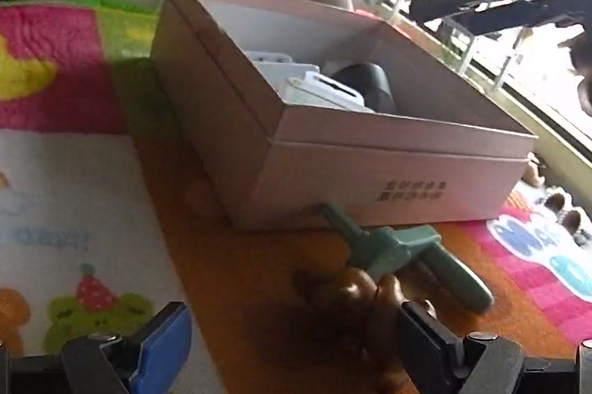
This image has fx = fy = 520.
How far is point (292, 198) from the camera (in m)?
0.24
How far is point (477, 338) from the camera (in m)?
0.10
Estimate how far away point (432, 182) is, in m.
0.28
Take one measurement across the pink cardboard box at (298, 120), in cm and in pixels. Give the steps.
Real span ≈ 23.6 cm
Edges: (165, 89), (522, 173)
Span in the image = √((522 − 165)² + (173 − 89)²) = 367 px
